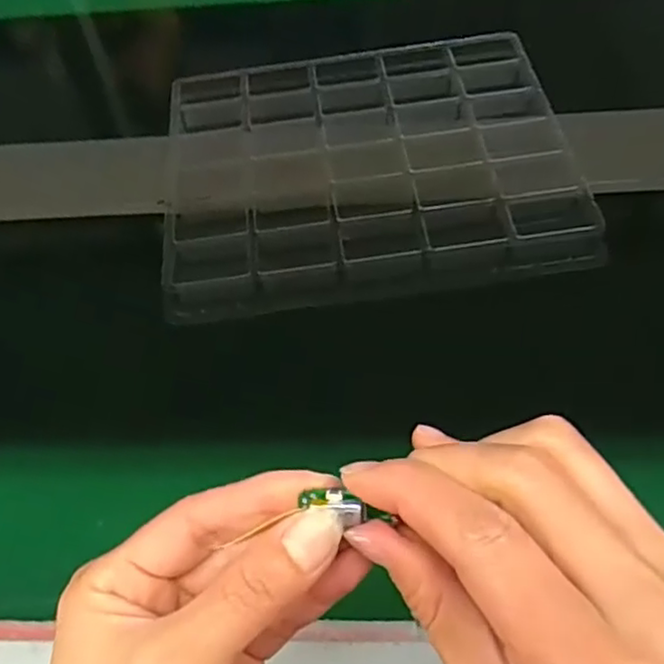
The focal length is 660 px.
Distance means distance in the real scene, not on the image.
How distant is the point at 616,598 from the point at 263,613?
8.8 cm

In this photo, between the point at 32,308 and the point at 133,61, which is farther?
the point at 133,61

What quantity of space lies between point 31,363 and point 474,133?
674 mm

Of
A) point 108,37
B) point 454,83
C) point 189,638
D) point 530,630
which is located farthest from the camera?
point 108,37

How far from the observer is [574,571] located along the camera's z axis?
0.156 metres

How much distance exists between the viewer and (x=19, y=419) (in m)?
0.909

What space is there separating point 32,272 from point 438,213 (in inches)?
24.62

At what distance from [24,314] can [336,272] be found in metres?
0.592

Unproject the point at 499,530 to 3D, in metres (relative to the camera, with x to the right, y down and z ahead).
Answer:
(0.040, 0.047, 0.157)

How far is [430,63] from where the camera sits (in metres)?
0.547

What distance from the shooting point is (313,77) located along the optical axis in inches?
21.49

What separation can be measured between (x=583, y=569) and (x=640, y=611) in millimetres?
14

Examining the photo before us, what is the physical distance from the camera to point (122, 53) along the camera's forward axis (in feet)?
3.865

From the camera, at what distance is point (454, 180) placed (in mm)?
464

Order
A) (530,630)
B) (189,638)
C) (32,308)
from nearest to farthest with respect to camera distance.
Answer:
1. (530,630)
2. (189,638)
3. (32,308)

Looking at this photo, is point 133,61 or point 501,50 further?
point 133,61

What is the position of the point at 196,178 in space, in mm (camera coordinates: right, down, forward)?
(-100, -113, 488)

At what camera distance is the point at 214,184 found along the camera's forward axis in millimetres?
487

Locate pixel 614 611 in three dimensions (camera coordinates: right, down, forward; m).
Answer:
(0.063, 0.063, 0.149)

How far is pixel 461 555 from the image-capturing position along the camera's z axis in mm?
157

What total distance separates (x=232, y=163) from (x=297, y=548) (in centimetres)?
36.4

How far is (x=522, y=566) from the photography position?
0.153 m

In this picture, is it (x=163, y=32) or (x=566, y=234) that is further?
(x=163, y=32)
